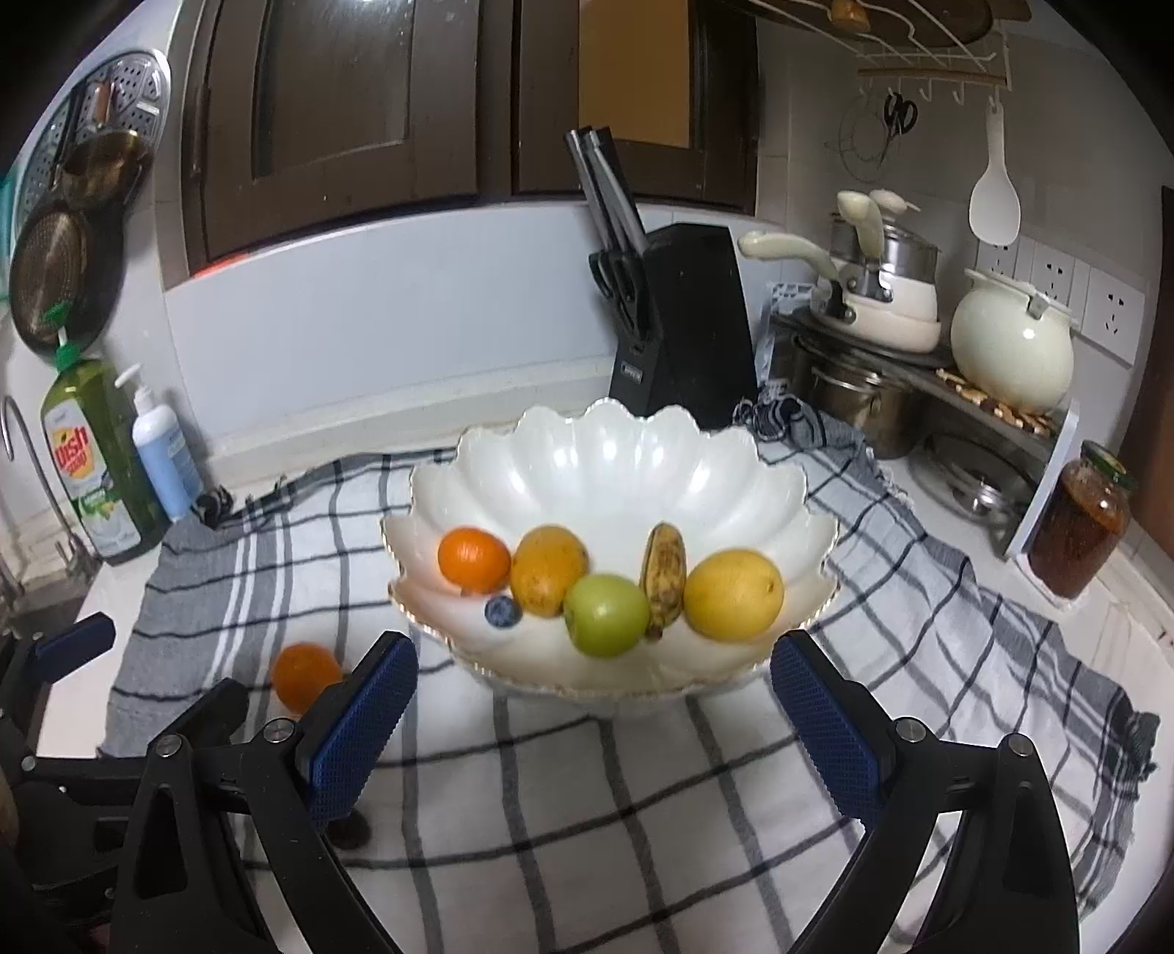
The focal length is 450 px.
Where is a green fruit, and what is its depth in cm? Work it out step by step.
Position in the image: (605, 607)
Endpoints: (564, 615), (650, 615)
Size in the image = 650 - 564 = 86 px
Real size ≈ 4.6 cm
Depth = focal length * real size / size in the image = 450 * 4.6 / 86 = 24.1 cm
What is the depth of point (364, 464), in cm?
42.1
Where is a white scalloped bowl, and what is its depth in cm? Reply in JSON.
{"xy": [605, 475], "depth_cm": 38.5}
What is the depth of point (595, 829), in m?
0.177
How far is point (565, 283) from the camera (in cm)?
46.7
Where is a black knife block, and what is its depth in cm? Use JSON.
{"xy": [695, 356], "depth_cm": 43.7}
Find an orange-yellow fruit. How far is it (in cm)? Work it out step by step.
Position in the image: (475, 561)
Endpoints: (437, 554), (510, 566)
Size in the image = sqrt((510 - 437)^2 + (566 - 554)^2) = 74 px
Real size ≈ 4.7 cm
Depth = focal length * real size / size in the image = 450 * 4.7 / 74 = 28.6 cm
